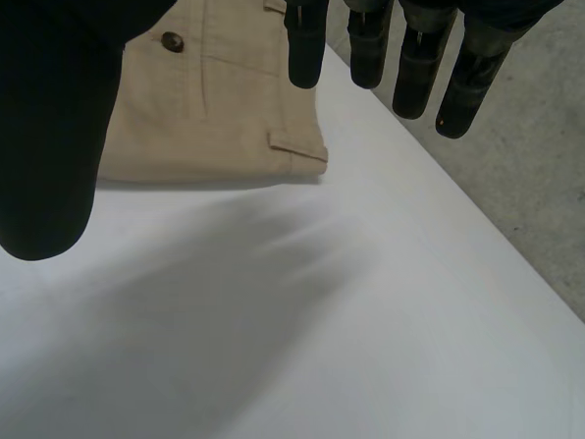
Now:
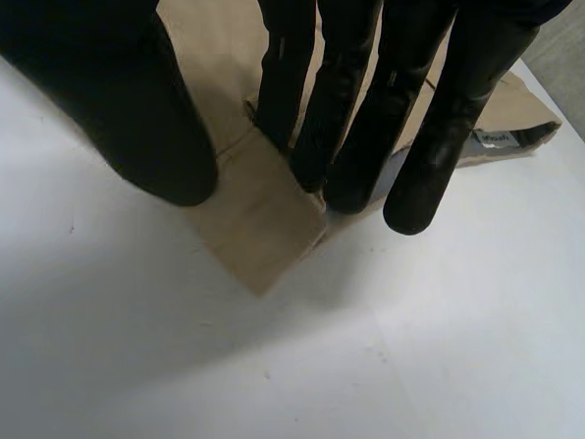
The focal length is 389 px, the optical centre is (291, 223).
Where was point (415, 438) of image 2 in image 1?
out of view
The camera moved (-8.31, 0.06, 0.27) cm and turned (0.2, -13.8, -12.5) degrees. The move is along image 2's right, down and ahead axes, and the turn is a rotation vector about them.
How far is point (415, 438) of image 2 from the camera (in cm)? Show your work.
Match in image 1: out of view, so can't triangulate
Estimated depth ~ 13.9 cm
